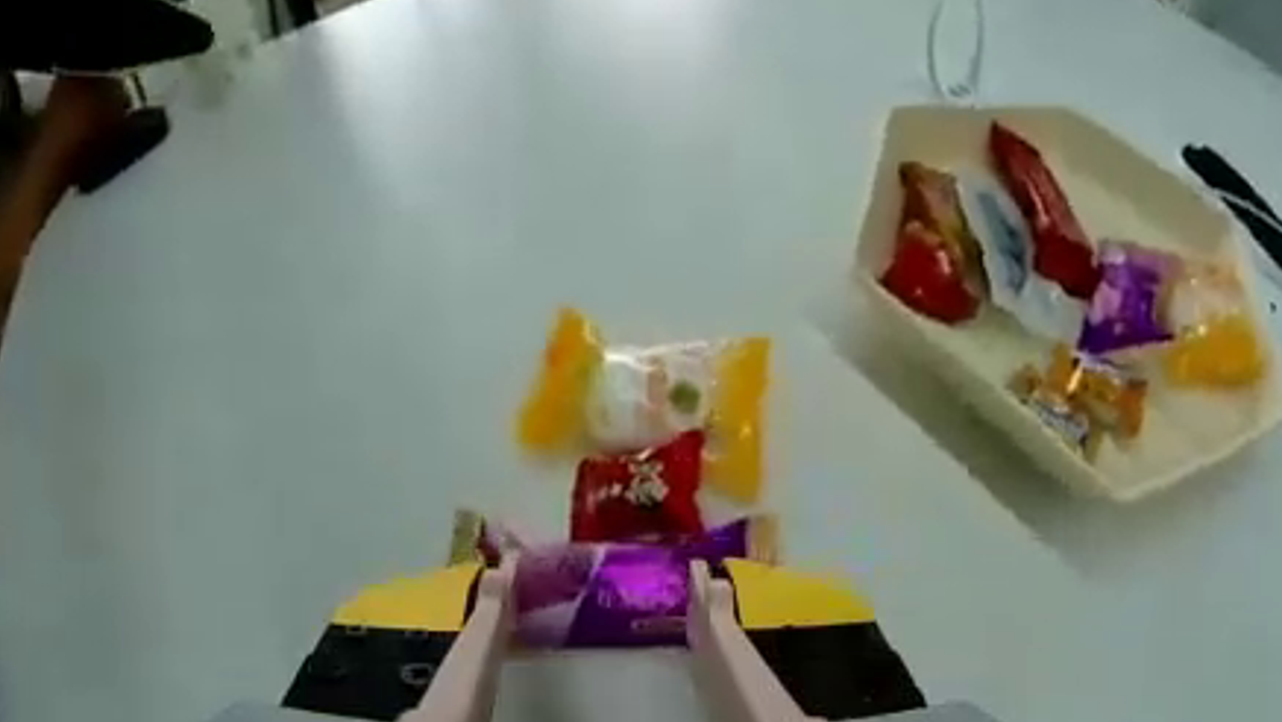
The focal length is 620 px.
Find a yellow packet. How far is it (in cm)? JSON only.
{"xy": [596, 400], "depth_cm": 18.2}
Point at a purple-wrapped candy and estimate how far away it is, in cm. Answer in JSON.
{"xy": [582, 594], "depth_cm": 13.9}
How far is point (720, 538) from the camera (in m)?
0.15
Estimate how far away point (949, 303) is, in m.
0.20
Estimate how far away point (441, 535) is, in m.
0.17
